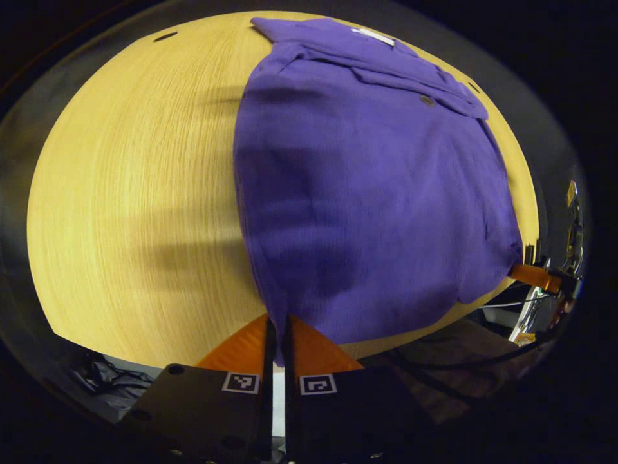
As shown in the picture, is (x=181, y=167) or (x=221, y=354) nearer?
(x=221, y=354)

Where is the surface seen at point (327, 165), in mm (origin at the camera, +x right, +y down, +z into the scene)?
(15, -55, 144)

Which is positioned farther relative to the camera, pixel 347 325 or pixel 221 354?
pixel 347 325

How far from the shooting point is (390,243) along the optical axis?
0.157 metres

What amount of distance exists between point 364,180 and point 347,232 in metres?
0.047

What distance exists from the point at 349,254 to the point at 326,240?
22mm

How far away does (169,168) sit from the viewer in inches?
5.45

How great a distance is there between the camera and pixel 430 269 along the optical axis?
16.4 cm

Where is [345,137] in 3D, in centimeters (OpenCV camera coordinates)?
(3.1, -8.5, 14.7)

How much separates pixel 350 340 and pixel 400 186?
0.495ft

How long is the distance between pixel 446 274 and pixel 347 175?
5.72 inches

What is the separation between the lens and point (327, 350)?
0.089m

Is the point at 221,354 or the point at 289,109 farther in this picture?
the point at 289,109

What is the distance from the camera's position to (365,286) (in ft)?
0.512

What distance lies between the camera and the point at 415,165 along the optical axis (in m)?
0.160

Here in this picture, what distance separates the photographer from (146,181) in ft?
0.436

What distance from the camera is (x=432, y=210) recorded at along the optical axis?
163 mm
